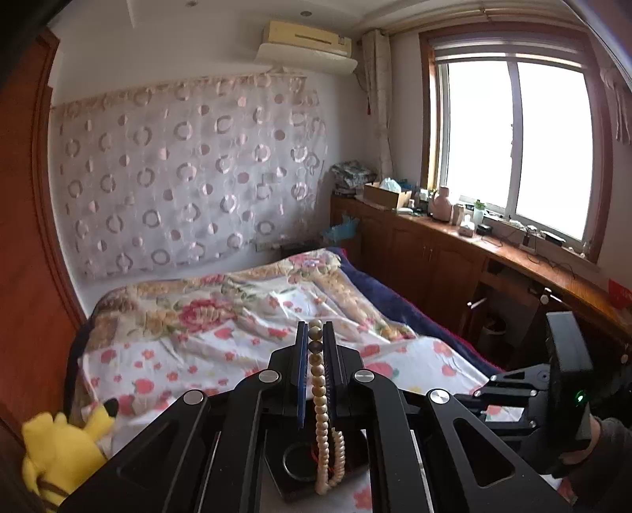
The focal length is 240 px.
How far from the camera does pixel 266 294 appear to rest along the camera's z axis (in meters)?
1.112

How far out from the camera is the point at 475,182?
150.0cm

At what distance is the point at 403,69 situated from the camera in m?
1.496

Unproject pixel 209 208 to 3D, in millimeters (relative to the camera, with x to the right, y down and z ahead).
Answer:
(-833, -473, 1740)

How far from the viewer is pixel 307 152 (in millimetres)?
1924

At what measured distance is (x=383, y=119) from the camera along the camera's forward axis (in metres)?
1.757

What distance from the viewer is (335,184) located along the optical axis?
220.3cm

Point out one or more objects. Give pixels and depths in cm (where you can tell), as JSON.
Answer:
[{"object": "pearl necklace", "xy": [324, 438]}, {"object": "wooden sideboard", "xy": [454, 268], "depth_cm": 129.9}, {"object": "open black box", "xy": [288, 479]}]

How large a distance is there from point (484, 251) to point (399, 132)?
1.330m

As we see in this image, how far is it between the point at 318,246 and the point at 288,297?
108.9 centimetres

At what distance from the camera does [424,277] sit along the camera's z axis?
1514 millimetres

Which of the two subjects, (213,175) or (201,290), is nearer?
(201,290)

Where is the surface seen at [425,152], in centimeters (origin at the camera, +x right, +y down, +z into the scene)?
(89.3, -94.0, 167.2)

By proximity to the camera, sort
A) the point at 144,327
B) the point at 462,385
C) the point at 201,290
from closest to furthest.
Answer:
the point at 462,385, the point at 144,327, the point at 201,290

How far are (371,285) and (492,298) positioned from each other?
3.216ft

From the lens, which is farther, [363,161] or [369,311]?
[363,161]

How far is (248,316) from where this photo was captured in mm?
948

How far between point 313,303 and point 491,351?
1279mm
